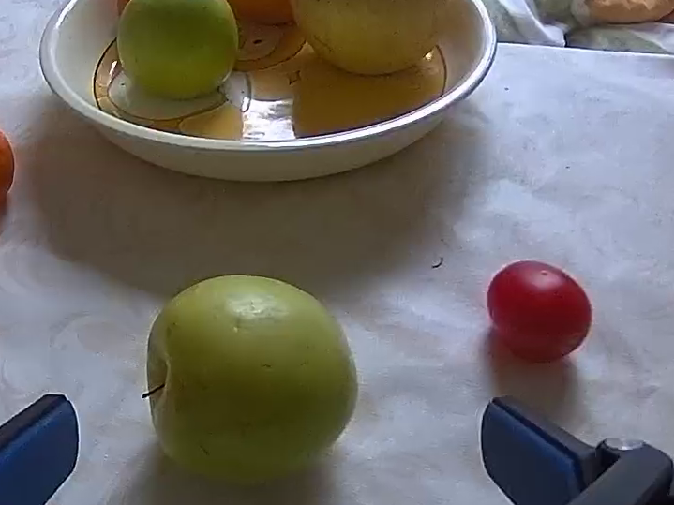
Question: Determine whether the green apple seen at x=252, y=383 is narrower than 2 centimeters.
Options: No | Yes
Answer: No

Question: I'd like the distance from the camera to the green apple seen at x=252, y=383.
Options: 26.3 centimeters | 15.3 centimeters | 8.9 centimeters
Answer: 15.3 centimeters

